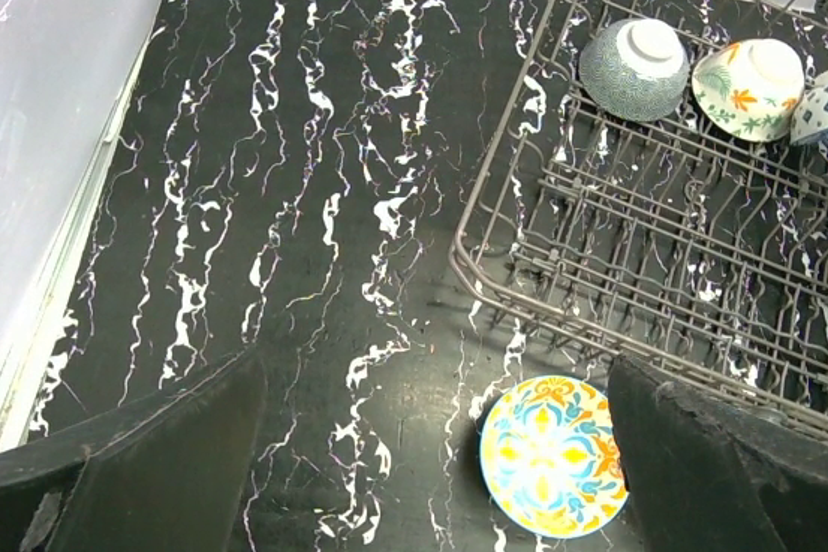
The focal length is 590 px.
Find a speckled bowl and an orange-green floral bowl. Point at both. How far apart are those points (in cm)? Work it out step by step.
Speckled bowl: pixel (634, 66), depth ≈ 57.0 cm
Orange-green floral bowl: pixel (547, 448), depth ≈ 48.9 cm
Difference in the image plane ≈ 36.4 cm
Depth difference = 57.0 − 48.9 = 8.1 cm
Straight-line distance = √(difference in the image plane² + depth difference²) = √(36.4² + 8.1²) = 37.3 cm
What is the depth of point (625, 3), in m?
0.669
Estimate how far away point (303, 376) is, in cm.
49.2
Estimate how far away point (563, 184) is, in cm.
58.2
